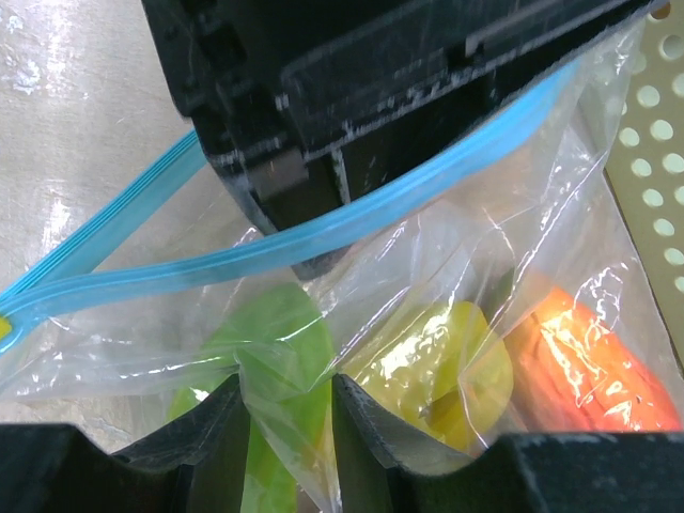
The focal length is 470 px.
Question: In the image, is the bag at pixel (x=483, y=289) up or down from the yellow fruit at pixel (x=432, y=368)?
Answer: up

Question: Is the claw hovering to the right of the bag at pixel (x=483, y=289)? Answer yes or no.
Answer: no

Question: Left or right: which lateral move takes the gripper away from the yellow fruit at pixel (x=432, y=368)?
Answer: left

